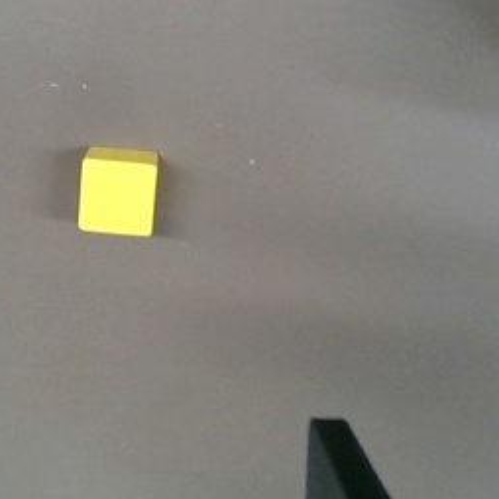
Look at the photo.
gripper opening for the yellow block: 5 centimeters.
